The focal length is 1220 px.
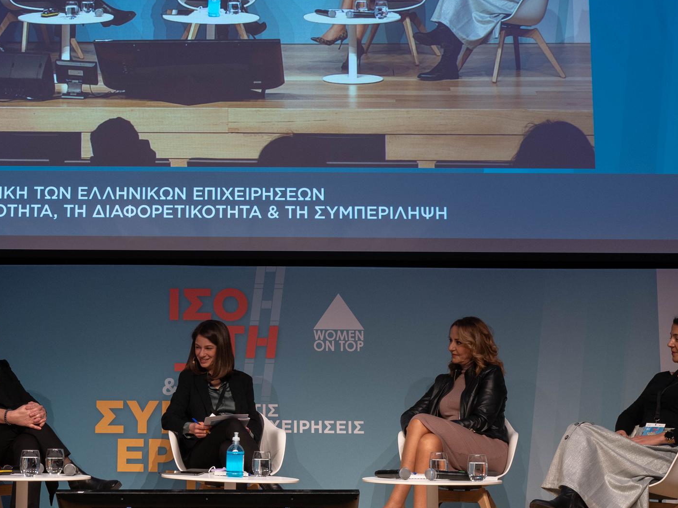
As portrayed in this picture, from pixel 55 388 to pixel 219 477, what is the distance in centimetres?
150

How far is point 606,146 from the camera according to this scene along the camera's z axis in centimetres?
620

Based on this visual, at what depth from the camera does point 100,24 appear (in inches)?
240

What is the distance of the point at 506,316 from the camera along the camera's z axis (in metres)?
6.55

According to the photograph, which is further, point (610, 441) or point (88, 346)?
point (88, 346)

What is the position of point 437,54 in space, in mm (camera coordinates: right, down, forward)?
(495, -1018, 6246)

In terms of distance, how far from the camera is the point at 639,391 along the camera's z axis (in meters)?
6.62

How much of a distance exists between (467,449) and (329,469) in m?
1.19

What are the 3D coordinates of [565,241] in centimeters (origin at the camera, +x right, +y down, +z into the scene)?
(110, -7, 616)

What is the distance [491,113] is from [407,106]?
1.39ft

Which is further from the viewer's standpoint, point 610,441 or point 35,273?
point 35,273

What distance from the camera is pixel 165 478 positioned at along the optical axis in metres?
6.26

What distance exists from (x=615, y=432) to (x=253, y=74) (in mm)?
2453

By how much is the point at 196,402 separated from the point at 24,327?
1179 millimetres

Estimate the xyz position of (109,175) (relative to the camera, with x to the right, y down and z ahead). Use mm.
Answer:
(-1146, -390, 5991)

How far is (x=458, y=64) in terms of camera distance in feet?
20.5

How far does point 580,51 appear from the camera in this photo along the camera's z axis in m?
6.27

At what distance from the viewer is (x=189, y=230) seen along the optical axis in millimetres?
6034

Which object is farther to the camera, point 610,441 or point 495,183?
point 495,183

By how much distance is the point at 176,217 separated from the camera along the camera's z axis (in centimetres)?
602

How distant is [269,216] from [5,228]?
51.9 inches
